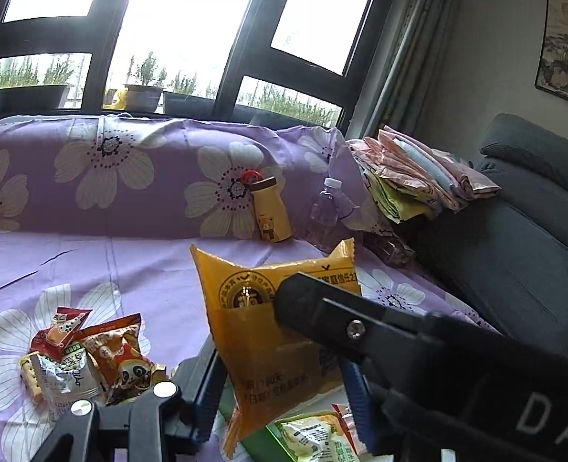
Estimate how far from the lens the point at (x=349, y=319) is.
[a] 49 mm [b] 70 mm [c] 34 mm [d] 24 mm
b
Checking: how far is the point at (x=300, y=393) from my camera right now?
[a] 98 mm [b] 58 mm
a
Next, the distance between the point at (x=321, y=167) and the point at (x=383, y=47).
[a] 1085 mm [b] 674 mm
a
Which is more close to camera, the point at (x=288, y=44) or the point at (x=252, y=283)?
[a] the point at (x=252, y=283) [b] the point at (x=288, y=44)
a
Who's farther from the camera here, the point at (x=383, y=47) or the point at (x=321, y=167)?
[a] the point at (x=321, y=167) [b] the point at (x=383, y=47)
b
For this image, determine the depth of the point at (x=91, y=171).
[a] 990 mm [b] 475 mm
b
In the actual world, the point at (x=288, y=44) is how far from the point at (x=300, y=393)?
[a] 2045 mm [b] 966 mm [c] 664 mm [d] 1405 mm
d
